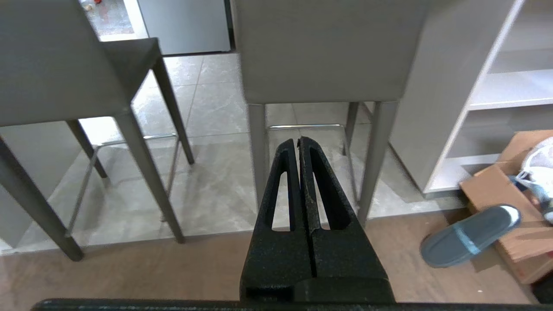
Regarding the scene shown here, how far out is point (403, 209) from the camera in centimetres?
100.6

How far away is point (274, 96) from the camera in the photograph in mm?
615

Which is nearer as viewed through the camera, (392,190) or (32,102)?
(32,102)

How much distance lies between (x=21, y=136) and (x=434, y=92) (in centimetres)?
142.9

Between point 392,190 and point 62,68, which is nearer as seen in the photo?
point 62,68

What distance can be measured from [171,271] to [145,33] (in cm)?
180.6

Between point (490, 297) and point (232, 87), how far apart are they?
1.537 meters

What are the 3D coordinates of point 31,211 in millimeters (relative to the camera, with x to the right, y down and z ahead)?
(-663, 151, 732)

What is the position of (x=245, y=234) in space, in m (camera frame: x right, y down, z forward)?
(-0.113, 0.273, 0.955)

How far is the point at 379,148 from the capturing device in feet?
2.340

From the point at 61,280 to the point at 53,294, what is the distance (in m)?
0.038

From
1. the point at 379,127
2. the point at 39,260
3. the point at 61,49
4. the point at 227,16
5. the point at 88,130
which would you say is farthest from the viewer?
the point at 227,16

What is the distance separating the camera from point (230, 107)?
1548 mm

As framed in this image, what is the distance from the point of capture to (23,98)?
1.809 feet

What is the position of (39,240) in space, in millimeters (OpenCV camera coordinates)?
(-835, 298, 952)

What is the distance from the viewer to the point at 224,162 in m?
1.224

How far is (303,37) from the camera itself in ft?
1.725

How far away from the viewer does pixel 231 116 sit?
4.869 ft

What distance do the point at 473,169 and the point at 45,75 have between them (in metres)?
1.265

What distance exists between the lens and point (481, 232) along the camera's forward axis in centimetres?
77.2

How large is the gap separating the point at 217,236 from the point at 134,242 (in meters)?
0.283

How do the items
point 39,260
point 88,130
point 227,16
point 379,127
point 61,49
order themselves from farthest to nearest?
1. point 227,16
2. point 88,130
3. point 39,260
4. point 379,127
5. point 61,49
